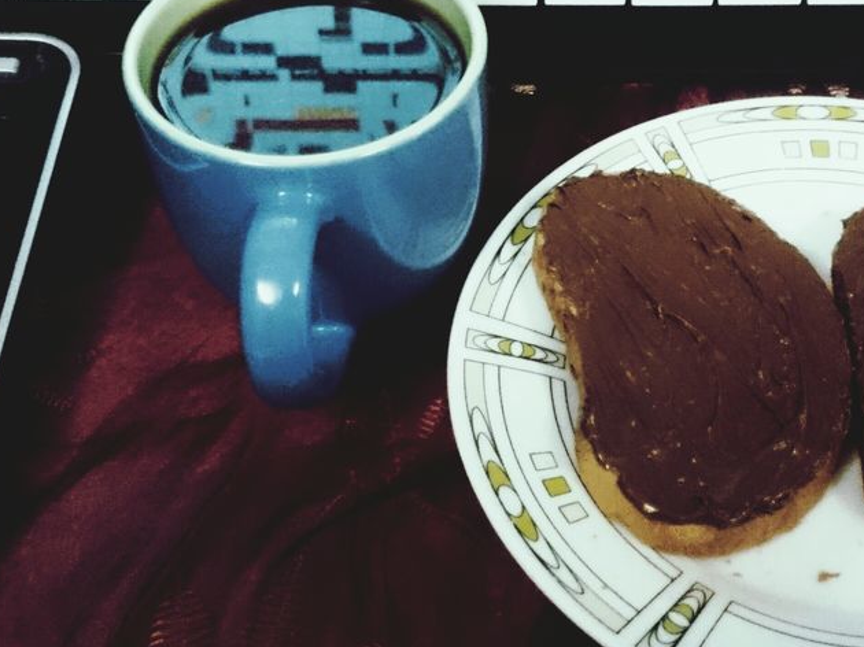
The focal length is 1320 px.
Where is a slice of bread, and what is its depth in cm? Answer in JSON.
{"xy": [693, 361], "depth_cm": 27.9}
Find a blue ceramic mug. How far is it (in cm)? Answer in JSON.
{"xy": [314, 200], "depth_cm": 26.5}
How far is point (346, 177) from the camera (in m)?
0.265
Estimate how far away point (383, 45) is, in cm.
31.0
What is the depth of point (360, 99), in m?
0.304
